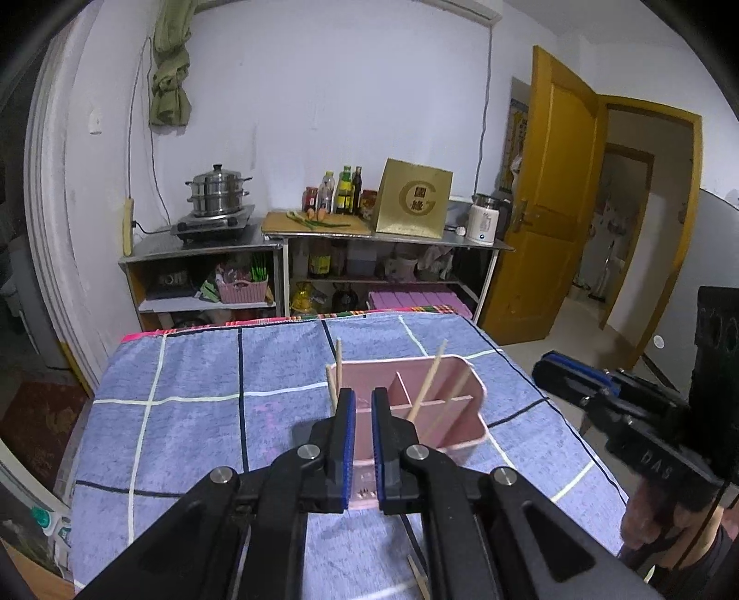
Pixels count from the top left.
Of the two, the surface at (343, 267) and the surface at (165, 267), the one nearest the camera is the surface at (165, 267).
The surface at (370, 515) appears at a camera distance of 261 millimeters.
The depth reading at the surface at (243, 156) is 1177 millimeters.
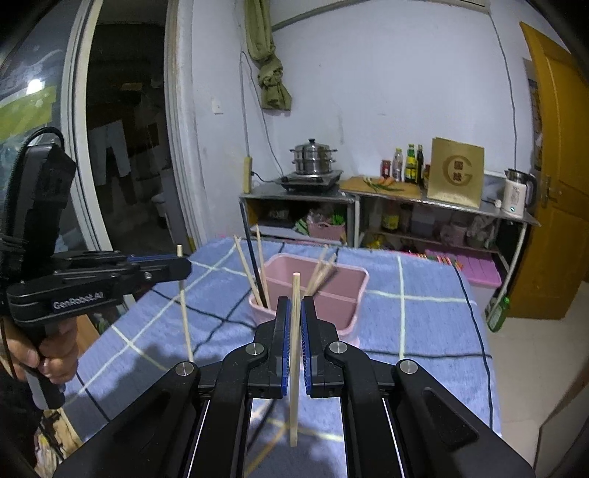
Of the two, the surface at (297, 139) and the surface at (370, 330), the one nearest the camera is the surface at (370, 330).
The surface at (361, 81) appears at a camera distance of 1186 millimeters.
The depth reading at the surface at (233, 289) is 504 millimeters.
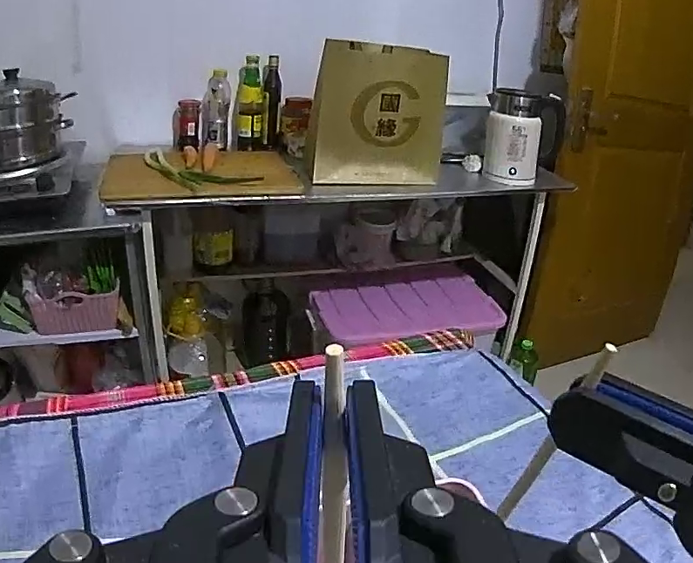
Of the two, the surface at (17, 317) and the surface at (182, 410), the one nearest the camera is the surface at (182, 410).
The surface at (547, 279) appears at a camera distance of 1592 millimeters.
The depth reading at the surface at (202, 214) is 1420 millimeters.
